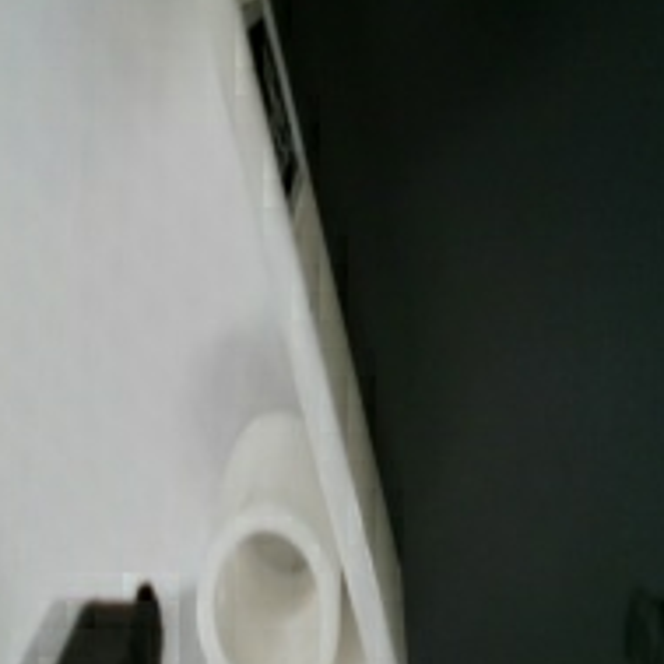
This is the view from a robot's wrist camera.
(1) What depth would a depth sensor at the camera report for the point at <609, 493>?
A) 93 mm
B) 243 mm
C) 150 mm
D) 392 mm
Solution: C
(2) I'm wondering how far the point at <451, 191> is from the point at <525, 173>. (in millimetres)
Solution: 18 mm
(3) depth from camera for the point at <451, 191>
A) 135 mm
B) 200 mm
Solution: A
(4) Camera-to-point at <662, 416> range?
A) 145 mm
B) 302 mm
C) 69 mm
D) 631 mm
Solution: A
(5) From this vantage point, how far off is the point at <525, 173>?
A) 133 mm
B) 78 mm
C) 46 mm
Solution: A
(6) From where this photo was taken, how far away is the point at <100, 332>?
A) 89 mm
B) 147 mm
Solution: B
